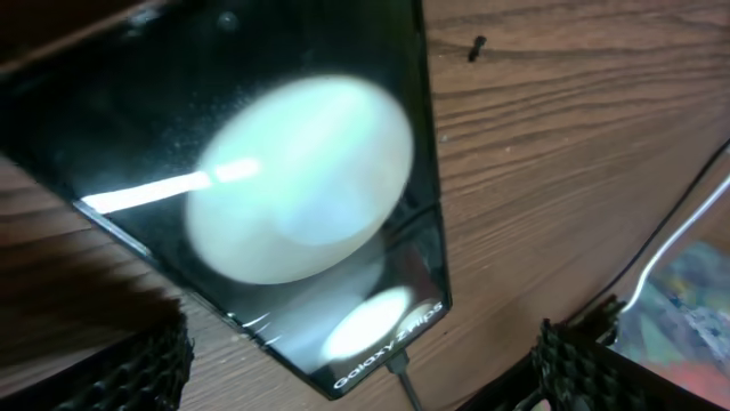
| distance between the spot at column 619, row 64 and the phone at column 286, row 194 (centimetres) | 14.4 |
| point-to-point distance the spot at column 375, row 166–the spot at column 480, row 153 (centimetres) | 4.9 |
| depth at the phone at column 286, row 194 (centimetres) | 8.8 |
| the spot at column 485, row 235 camera range (centimetres) | 16.9 |
| depth to the spot at column 480, row 153 (centimetres) | 12.8 |
| distance camera to the spot at column 86, row 346 (centimetres) | 8.5 |
